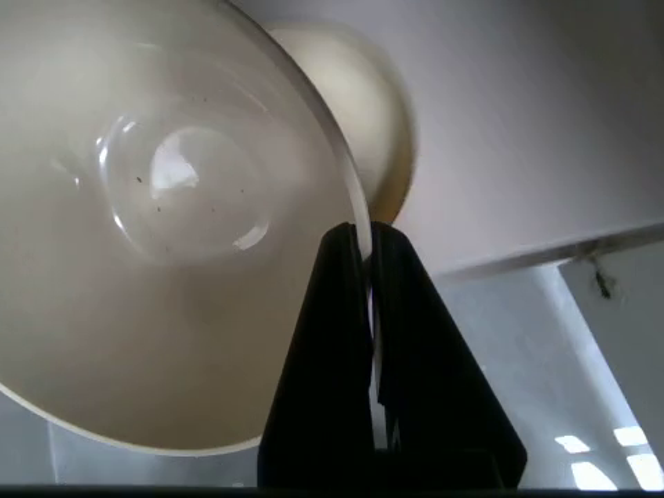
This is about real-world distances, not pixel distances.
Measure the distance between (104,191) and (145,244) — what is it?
1.07 inches

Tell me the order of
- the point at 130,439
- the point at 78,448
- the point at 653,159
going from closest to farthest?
the point at 130,439, the point at 653,159, the point at 78,448

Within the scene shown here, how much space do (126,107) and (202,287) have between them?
0.247ft

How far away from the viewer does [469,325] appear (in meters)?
0.611

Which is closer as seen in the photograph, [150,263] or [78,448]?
[150,263]

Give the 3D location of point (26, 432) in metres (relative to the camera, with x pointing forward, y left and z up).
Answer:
(0.714, 0.488, -0.293)

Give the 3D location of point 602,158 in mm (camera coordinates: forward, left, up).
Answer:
(214, -129, 43)

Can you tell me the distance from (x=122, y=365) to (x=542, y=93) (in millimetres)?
228

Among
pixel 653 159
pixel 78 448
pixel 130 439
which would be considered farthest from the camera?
pixel 78 448

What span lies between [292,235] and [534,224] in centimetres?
12.5

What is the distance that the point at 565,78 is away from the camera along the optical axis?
8.77 inches

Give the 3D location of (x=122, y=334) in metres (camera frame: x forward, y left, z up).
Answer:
(0.174, 0.081, -0.033)

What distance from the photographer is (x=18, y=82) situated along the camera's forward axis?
154 millimetres

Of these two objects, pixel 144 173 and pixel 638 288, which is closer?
pixel 144 173

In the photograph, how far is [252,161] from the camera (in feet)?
0.564

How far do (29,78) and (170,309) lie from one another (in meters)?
0.096

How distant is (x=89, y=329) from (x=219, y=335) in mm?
49

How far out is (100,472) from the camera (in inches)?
28.67

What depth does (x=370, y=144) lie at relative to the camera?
0.246 metres

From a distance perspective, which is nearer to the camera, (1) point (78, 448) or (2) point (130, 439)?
(2) point (130, 439)

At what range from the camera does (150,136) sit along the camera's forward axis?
0.582 feet

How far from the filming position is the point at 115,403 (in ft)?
0.516

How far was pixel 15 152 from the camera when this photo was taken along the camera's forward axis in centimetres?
16.6
